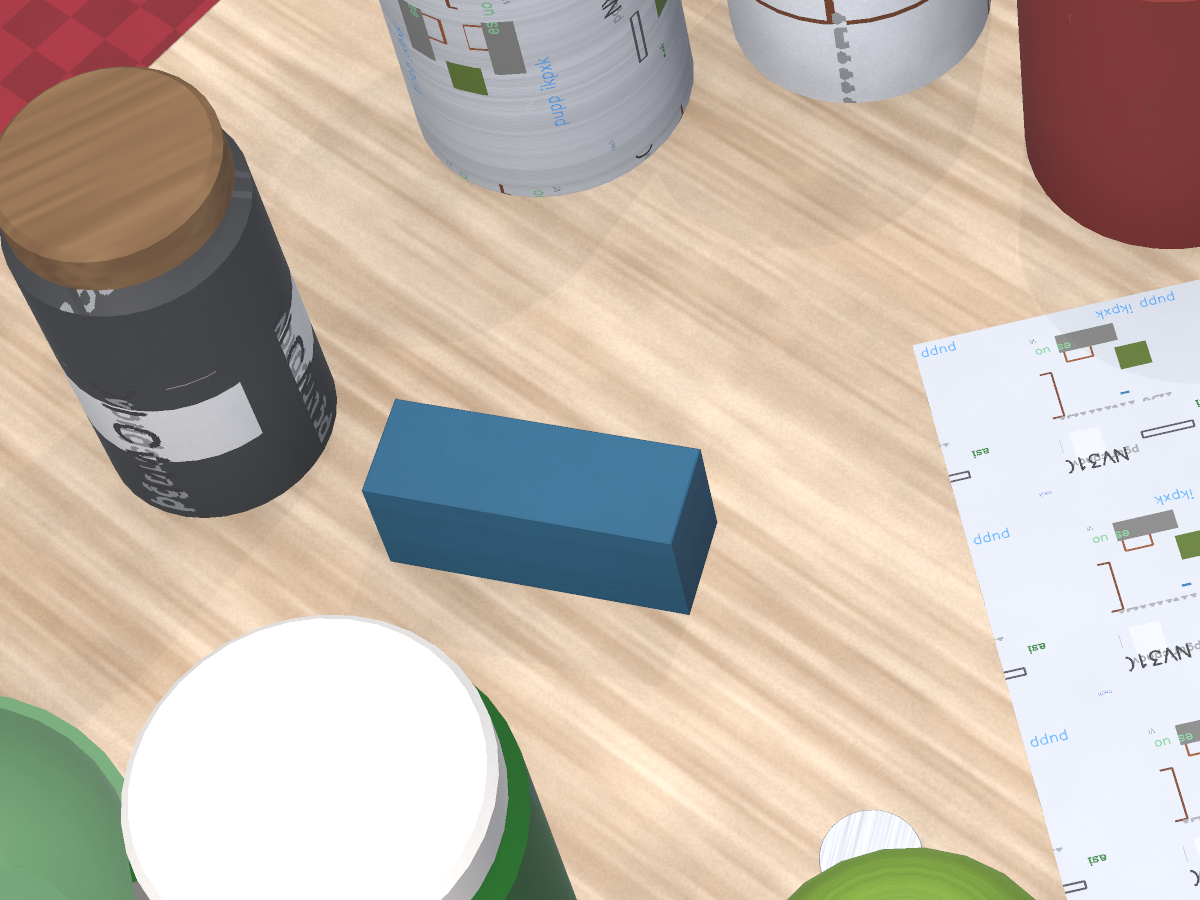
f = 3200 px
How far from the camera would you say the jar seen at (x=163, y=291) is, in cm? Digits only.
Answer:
72.9
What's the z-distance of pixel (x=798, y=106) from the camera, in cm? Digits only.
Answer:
85.5
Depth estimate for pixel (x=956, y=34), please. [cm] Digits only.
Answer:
83.7
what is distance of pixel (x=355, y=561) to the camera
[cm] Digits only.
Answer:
80.0
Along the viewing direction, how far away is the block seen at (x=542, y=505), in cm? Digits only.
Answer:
75.9
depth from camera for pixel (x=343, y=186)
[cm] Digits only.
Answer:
86.3
